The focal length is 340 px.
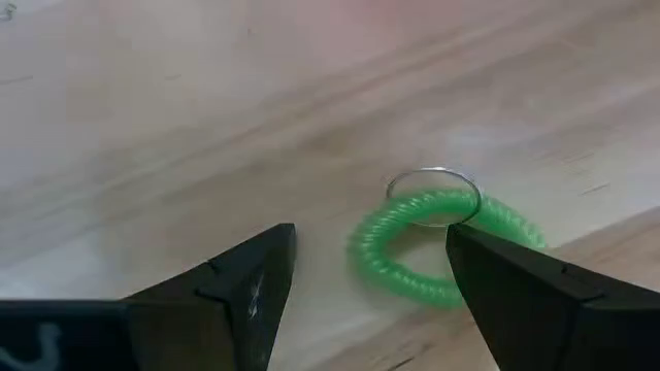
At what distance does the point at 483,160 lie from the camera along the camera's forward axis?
0.403 feet

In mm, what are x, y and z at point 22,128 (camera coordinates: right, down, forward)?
(-99, -19, 105)

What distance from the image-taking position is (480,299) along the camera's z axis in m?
0.087

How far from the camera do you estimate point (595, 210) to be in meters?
0.124

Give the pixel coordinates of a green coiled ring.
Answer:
(384, 270)

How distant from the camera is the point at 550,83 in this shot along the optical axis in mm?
126

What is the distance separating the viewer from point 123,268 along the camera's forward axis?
10.8 cm

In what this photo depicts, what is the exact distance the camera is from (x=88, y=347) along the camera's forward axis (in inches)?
1.46

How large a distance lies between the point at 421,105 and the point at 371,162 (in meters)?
0.028

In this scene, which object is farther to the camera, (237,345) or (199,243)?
(199,243)

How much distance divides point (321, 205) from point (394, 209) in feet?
0.084

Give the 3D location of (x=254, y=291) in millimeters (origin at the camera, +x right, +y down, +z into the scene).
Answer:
(-18, 24, 77)

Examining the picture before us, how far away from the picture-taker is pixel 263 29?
11.4cm

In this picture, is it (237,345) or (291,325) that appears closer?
(237,345)

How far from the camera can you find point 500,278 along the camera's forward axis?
0.077m

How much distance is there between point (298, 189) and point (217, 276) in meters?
0.054

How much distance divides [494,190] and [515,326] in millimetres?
60
